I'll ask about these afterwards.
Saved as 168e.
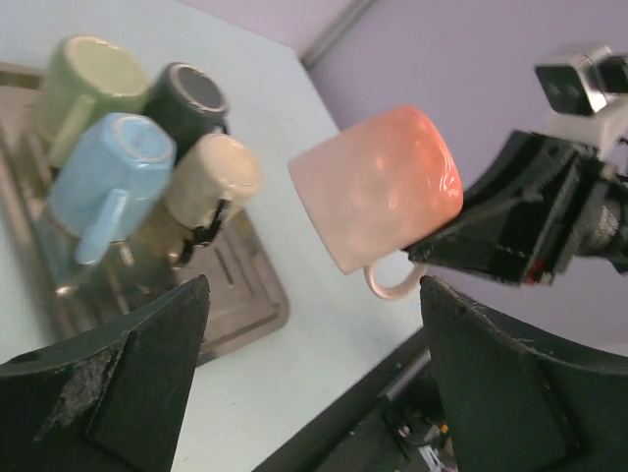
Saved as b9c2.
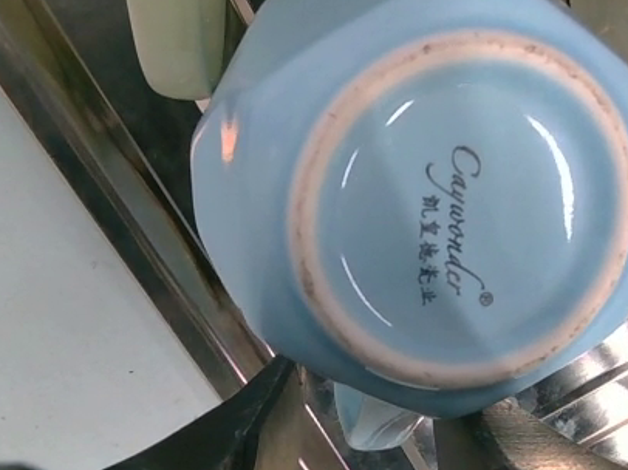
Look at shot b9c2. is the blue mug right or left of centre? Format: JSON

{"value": "right"}

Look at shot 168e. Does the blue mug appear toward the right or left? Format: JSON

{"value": "left"}

